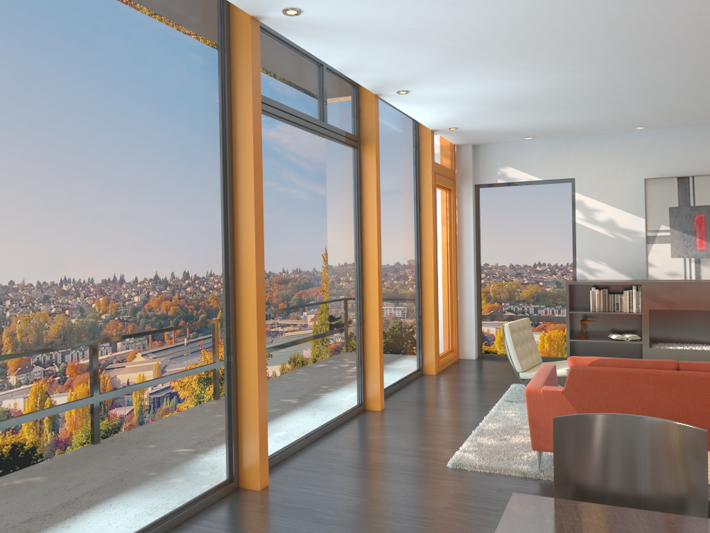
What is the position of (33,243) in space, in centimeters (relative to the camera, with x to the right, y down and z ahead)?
(-144, -8, 276)

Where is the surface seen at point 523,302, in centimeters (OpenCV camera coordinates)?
(245, 61, 893)

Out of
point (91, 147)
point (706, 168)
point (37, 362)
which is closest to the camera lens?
point (37, 362)

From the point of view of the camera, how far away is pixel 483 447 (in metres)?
4.80

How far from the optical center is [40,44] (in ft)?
9.21

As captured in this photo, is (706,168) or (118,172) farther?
(706,168)

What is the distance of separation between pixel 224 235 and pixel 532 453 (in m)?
2.79

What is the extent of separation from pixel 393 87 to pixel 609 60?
1903 millimetres

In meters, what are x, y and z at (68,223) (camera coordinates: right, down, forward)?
(-1.37, -0.18, 2.94)

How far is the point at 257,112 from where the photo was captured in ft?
13.5

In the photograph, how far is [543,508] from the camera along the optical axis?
2007 millimetres

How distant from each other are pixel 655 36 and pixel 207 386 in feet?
13.4

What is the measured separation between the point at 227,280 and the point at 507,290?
5.82 metres

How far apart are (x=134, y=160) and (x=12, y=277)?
3.15 ft

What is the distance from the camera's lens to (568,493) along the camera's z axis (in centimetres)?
215

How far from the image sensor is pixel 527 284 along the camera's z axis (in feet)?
29.2

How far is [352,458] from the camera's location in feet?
15.4

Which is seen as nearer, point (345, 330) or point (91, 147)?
point (91, 147)

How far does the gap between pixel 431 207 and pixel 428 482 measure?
171 inches

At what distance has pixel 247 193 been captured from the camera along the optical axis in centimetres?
409

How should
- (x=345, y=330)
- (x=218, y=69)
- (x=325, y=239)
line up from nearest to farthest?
(x=218, y=69)
(x=325, y=239)
(x=345, y=330)

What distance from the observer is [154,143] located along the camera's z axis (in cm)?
349

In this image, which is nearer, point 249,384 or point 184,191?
point 184,191
